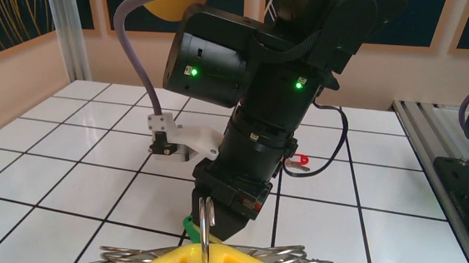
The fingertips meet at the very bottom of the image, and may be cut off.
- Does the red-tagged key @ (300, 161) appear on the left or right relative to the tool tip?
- Right.
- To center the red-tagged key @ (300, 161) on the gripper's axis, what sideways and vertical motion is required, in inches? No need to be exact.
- It's 6 inches right and 7 inches down.
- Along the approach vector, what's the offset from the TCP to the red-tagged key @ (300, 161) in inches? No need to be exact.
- 14 inches or so.
